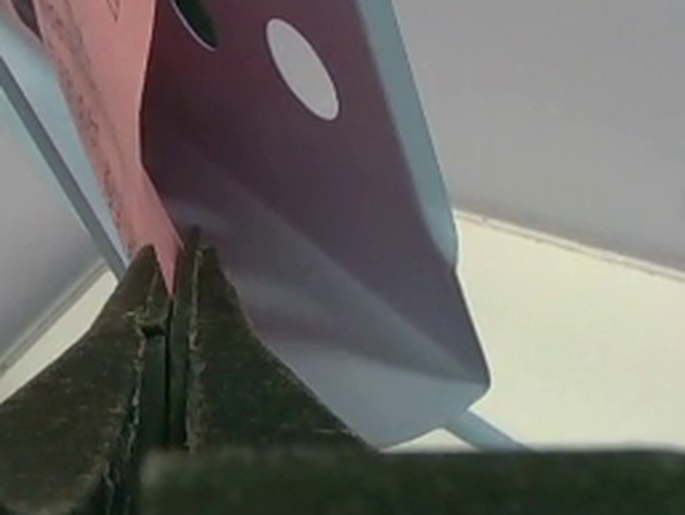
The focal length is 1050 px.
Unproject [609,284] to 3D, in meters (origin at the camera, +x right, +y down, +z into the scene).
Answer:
(0.193, 0.017, 0.801)

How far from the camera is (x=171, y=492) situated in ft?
0.110

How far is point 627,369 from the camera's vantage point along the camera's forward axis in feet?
2.451

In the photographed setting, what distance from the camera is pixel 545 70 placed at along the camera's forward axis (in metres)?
0.728

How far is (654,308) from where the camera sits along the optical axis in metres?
0.776

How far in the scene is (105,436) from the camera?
82 mm

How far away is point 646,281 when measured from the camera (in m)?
0.795

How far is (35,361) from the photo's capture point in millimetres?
912

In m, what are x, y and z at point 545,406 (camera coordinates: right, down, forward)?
(0.134, 0.098, 0.742)

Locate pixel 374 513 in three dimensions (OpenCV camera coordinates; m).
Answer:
(0.001, 0.008, 0.034)

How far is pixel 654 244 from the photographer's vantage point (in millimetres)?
791

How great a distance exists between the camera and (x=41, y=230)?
954 mm

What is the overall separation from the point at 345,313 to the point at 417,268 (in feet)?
0.079
